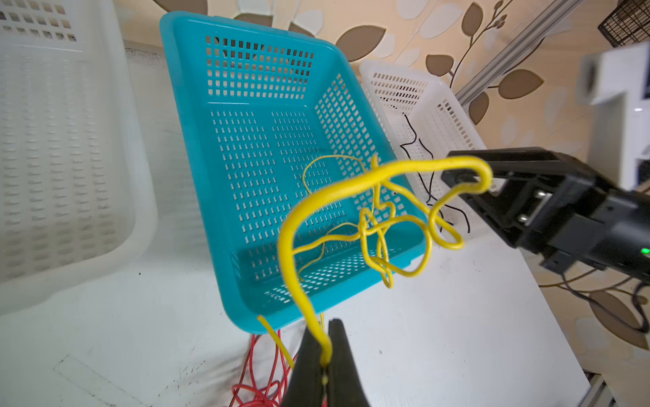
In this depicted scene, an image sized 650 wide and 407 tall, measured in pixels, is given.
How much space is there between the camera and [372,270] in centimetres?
24.2

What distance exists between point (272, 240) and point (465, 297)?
1.231 feet

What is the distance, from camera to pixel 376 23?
0.45 m

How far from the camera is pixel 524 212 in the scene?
0.579ft

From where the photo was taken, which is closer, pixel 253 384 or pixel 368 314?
pixel 253 384

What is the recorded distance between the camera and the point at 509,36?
22.47 inches

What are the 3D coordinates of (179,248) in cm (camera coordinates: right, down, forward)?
(-17.0, 4.9, 26.6)

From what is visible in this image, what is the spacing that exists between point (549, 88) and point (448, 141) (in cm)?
30.6

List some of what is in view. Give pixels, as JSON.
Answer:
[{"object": "yellow cable", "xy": [352, 187]}]

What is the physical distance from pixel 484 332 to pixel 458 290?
79mm

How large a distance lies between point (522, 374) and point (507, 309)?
10.4cm

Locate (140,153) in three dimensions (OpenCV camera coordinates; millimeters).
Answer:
(-151, -38, 187)

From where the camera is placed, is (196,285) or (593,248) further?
(196,285)

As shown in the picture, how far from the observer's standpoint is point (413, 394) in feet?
1.04

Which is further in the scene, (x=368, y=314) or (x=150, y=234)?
(x=368, y=314)

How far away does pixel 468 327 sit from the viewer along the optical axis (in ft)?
1.33

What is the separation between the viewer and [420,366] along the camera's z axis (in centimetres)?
33.7

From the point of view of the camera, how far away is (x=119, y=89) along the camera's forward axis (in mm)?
201
